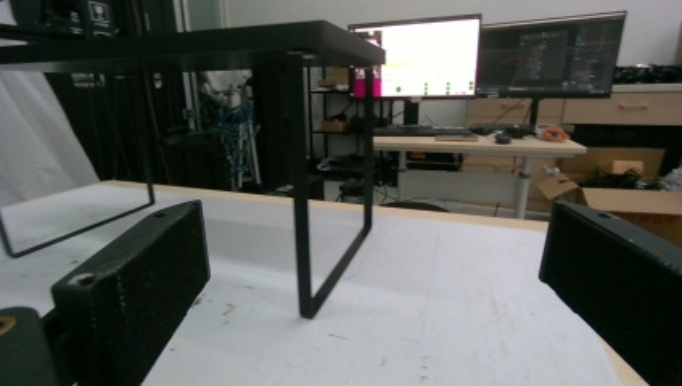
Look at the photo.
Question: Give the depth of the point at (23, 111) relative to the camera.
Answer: roughly 5.2 feet

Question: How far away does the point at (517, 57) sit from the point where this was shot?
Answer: roughly 4.9 feet

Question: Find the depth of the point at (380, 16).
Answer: roughly 9.6 feet

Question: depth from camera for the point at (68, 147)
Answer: roughly 5.7 feet

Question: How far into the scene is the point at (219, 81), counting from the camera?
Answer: roughly 9.0 feet

